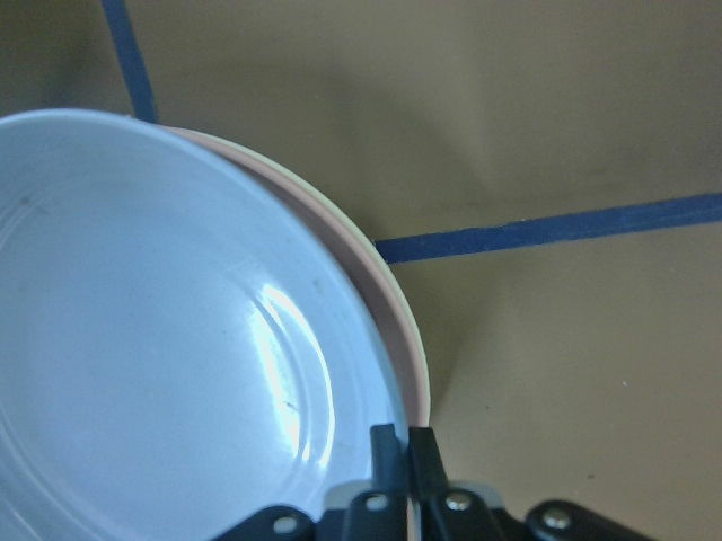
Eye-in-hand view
Operator: How far is pixel (457, 105) from pixel (368, 115)?
1. 3 centimeters
2. 2 centimeters
Robot: 1
Operator: Hey, which is nearer the camera, pixel (227, 163) or pixel (260, 446)?
1. pixel (227, 163)
2. pixel (260, 446)
Robot: 1
Operator: I'm wondering how far pixel (446, 90) is from pixel (501, 386).
1. 12 centimeters
2. 6 centimeters
Robot: 1
Operator: Range to pixel (446, 90)?
1. 8 centimeters
2. 18 centimeters
3. 12 centimeters
4. 5 centimeters
Robot: 2
Operator: How distant is pixel (84, 294) from pixel (260, 446)?
1. 9 centimeters
2. 6 centimeters
3. 3 centimeters
4. 15 centimeters
Robot: 1
